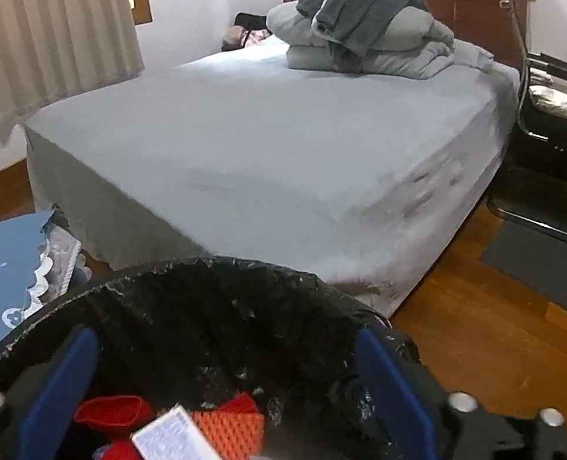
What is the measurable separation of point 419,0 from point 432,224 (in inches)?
41.03

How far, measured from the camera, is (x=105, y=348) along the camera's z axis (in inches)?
11.42

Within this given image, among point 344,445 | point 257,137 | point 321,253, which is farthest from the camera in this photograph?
point 257,137

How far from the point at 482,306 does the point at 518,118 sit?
70.3cm

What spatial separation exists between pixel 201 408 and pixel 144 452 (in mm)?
81

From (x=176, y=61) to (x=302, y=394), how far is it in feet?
8.770

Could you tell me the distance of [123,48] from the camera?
77.23 inches

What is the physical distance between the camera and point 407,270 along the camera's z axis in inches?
28.18

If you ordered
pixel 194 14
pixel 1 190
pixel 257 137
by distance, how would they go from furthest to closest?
pixel 194 14 > pixel 1 190 > pixel 257 137

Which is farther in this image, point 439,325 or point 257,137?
point 439,325

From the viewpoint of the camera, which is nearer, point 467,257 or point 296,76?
point 467,257

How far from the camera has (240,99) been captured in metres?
1.030

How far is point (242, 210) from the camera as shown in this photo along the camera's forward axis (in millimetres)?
517

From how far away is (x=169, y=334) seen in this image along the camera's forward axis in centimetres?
31.5

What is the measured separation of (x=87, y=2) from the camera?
5.445ft

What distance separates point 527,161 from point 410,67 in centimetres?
82.1

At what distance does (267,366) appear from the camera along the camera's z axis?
0.322m

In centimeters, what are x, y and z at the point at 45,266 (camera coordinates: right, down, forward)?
(-29.5, 4.6, 37.5)

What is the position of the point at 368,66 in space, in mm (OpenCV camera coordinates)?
(339, -616, 1238)

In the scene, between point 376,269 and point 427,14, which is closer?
point 376,269

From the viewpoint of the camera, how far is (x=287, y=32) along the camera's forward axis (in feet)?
4.608

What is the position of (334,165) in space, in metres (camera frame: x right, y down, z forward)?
(0.087, -0.106, 0.590)

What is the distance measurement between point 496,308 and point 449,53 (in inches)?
44.58
